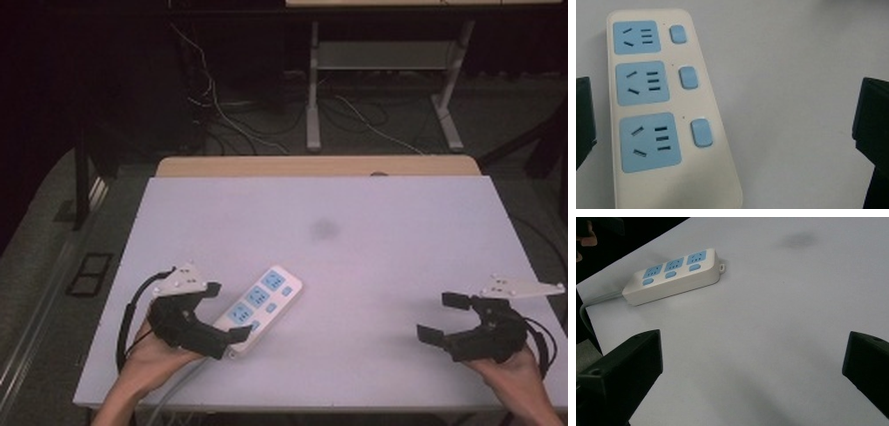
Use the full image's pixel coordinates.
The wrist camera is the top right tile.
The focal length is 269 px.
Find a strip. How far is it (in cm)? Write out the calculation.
Position in the image: (666, 110)
Endpoints: (611, 116), (718, 111)
Apparent size = √((718 - 611)² + (116 - 111)²) = 107 px
True size ≈ 7.0 cm
Distance = focal length × true size / apparent size = 269 × 7.0 / 107 = 17.6 cm
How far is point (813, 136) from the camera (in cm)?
21.5
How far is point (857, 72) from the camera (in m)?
0.266
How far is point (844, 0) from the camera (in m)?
0.337
